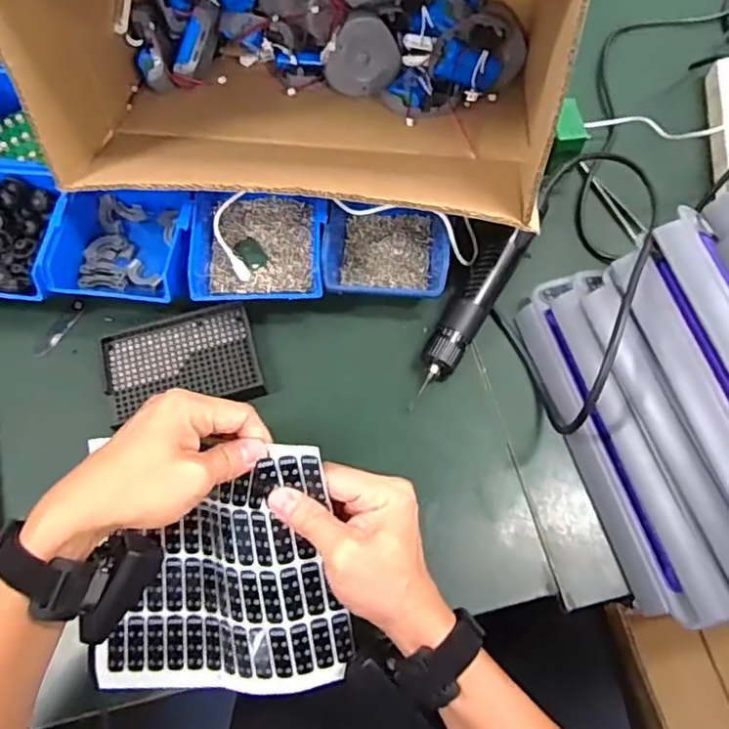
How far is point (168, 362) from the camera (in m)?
0.545
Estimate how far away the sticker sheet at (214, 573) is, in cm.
44.8
